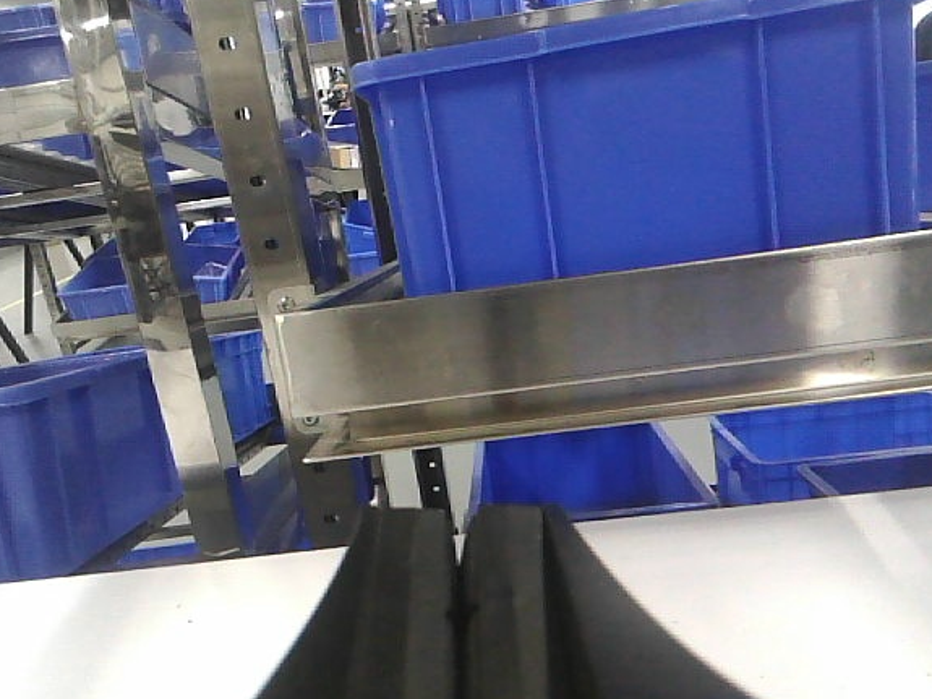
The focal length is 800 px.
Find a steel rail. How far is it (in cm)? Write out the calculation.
Location: (623, 336)
Endpoints: (622, 273), (639, 420)
Span in the image = √((639 − 622)² + (420 − 273)²) = 148 px
Actual span ≈ 10.2 cm
Distance from the camera = focal length × actual span / span in the image = 800 × 10.2 / 148 = 55.1 cm
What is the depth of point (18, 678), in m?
0.48
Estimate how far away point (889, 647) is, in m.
0.41
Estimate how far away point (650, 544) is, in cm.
51.7
